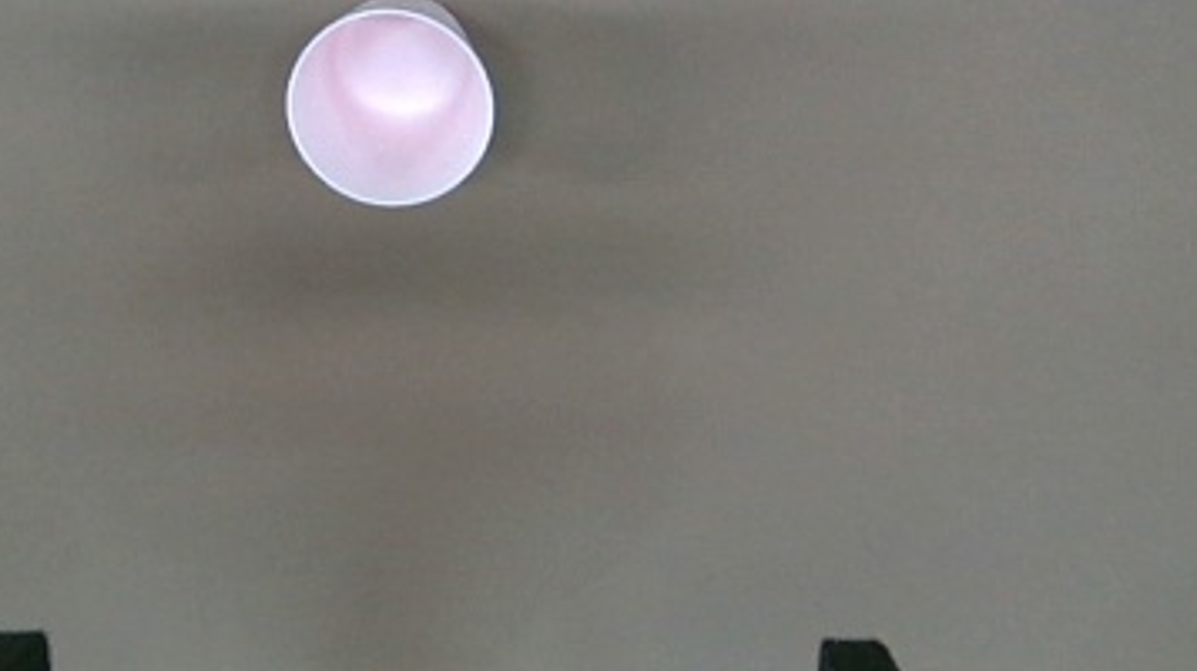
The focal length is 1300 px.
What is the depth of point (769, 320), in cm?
61.0
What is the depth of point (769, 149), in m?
0.582
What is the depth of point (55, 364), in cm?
60.1
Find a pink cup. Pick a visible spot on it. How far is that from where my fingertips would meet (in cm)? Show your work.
Where the fingertips would meet: at (441, 667), depth: about 16.4 cm
Pink cup: at (390, 92), depth: about 53.8 cm
Forward = object depth - fingertip depth = 53.8 - 16.4 = 37.4 cm
Right of the fingertips: about -4.5 cm
Down from the fingertips: about -9.7 cm
Straight-line distance = sqrt(forward^2 + right^2 + down^2) = sqrt(37.4^2 + (-4.5)^2 + (-9.7)^2) = 38.9 cm
